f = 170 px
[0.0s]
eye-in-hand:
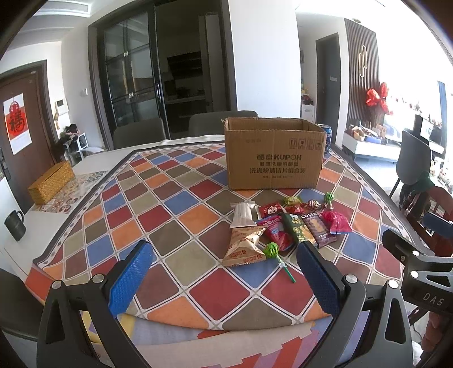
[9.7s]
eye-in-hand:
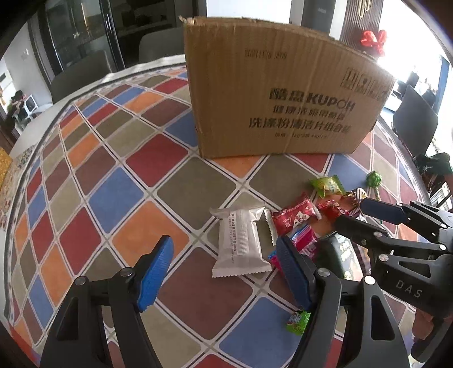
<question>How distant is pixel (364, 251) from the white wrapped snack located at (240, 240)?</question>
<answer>The real-world distance between the white wrapped snack located at (240, 240) and pixel (364, 251) is approximately 14.1cm.</answer>
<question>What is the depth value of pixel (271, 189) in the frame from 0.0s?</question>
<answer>Seen from the camera, pixel (271, 189) in the frame from 0.0s lies at a depth of 41.5cm.</answer>
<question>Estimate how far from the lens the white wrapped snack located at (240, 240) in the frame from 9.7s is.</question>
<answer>As far as I can tell, the white wrapped snack located at (240, 240) in the frame from 9.7s is 13.4cm from the camera.</answer>
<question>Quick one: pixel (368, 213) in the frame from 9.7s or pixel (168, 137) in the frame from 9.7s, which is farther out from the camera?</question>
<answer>When pixel (168, 137) in the frame from 9.7s and pixel (368, 213) in the frame from 9.7s are compared by camera distance, the farther is pixel (168, 137) in the frame from 9.7s.</answer>
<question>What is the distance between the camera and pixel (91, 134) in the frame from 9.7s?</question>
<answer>Looking through the camera, pixel (91, 134) in the frame from 9.7s is about 24.2cm away.</answer>
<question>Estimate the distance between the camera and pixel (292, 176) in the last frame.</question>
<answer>As far as I can tell, pixel (292, 176) in the last frame is 19.3cm from the camera.</answer>
